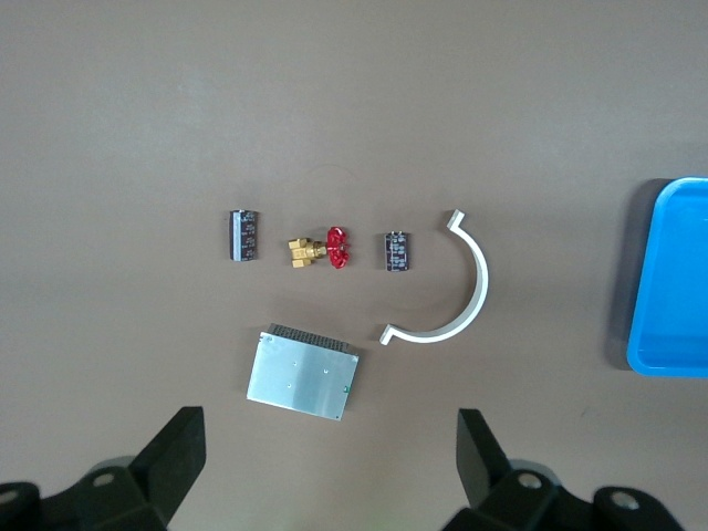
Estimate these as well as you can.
Starting at the red valve wheel and applying the offset to the white curved clip twice, on which side of the white curved clip do you land, left or right? Right.
If the red valve wheel were in the middle of the frame, which direction, left or right, would the camera turn to put the white curved clip there instead? Right.
